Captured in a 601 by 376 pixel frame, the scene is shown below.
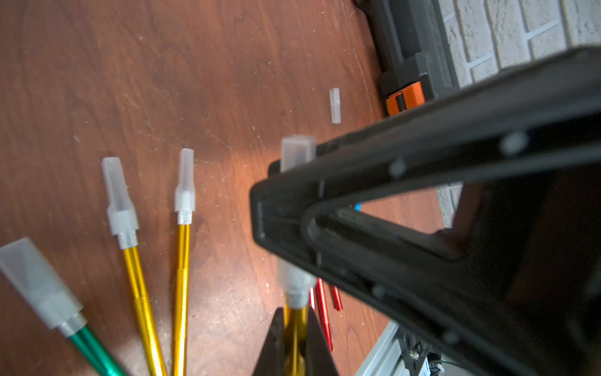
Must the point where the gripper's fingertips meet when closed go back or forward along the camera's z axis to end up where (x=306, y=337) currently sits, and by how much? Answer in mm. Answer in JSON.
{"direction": "back", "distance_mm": 22}

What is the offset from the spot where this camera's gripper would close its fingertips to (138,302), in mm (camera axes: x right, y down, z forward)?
(-89, 7, 24)

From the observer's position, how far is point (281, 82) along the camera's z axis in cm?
22.6

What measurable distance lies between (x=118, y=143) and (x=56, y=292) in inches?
3.08

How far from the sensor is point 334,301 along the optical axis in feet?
0.755

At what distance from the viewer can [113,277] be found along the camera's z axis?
119 millimetres

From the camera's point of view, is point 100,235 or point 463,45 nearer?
point 100,235

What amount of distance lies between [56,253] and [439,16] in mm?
666

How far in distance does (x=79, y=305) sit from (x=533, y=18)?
74.7 centimetres

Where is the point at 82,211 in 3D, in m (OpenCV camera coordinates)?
(-0.116, 0.009, 0.114)

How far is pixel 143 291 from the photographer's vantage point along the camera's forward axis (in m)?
0.121

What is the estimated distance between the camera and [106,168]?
0.377ft

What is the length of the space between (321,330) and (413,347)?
0.331 meters

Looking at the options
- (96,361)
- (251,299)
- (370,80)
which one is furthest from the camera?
(370,80)

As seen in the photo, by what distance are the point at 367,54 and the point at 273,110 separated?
266 mm

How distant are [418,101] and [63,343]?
43.4 centimetres

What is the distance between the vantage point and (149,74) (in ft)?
0.475

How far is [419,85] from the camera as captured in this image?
0.332 meters

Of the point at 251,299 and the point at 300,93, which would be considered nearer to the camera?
the point at 251,299

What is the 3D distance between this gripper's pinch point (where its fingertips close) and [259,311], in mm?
92

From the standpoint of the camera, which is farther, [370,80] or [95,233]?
[370,80]

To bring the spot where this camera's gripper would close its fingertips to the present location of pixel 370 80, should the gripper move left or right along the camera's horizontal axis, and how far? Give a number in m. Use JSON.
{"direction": "right", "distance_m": 0.130}

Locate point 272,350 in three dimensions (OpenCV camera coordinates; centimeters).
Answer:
(-0.7, 4.7, 6.7)

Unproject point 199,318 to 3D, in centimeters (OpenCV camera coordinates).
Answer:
(-6.5, 7.9, 14.3)

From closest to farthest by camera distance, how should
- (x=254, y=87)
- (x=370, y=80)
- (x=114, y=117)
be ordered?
(x=114, y=117)
(x=254, y=87)
(x=370, y=80)

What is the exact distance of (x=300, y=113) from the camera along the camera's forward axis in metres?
0.240

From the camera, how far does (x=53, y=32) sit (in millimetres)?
117
